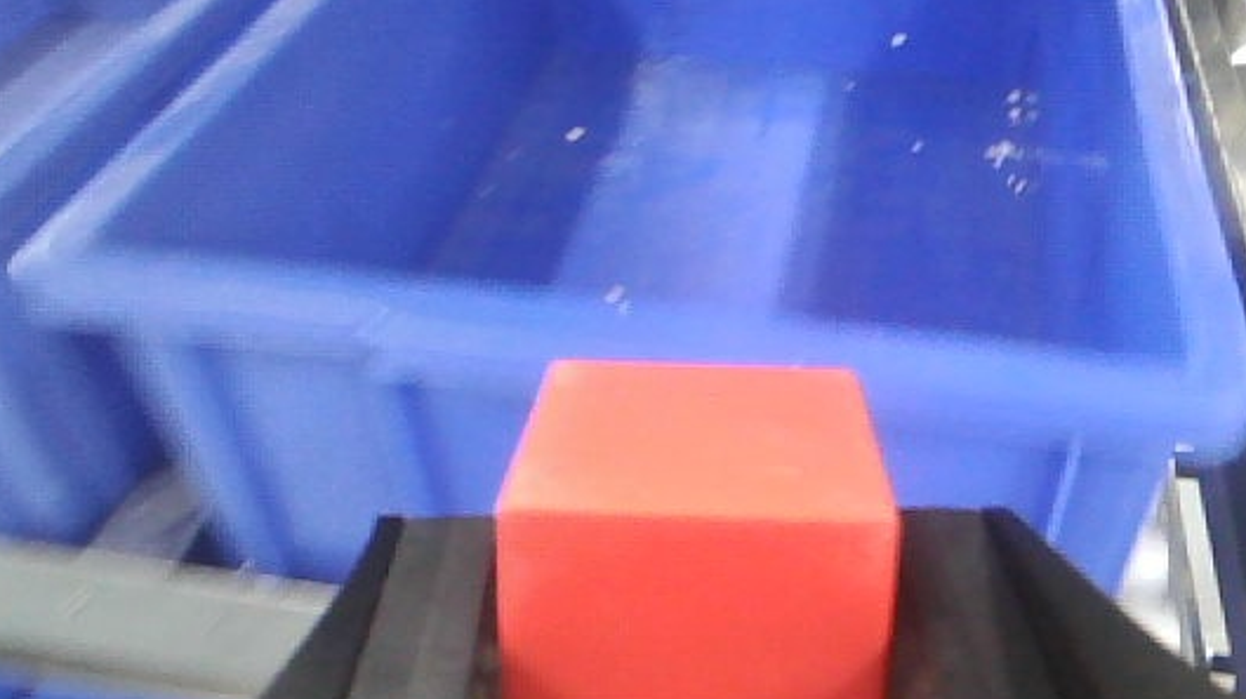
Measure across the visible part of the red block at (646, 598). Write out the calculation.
Physical size ≈ 3.4 cm
Edge pixels: (498, 594), (893, 607)
Size in the image = √((893 - 498)² + (607 - 594)²) = 395 px
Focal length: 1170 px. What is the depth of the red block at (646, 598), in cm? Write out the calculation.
Distance = focal length · physical size / size in the image = 1170 · 3.4 / 395 = 10.1 cm
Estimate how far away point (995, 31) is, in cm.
68.9
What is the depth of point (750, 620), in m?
0.101
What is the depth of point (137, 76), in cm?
42.8
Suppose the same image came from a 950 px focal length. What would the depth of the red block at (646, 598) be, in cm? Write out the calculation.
Distance = focal length · physical size / size in the image = 950 · 3.4 / 395 = 8.2 cm
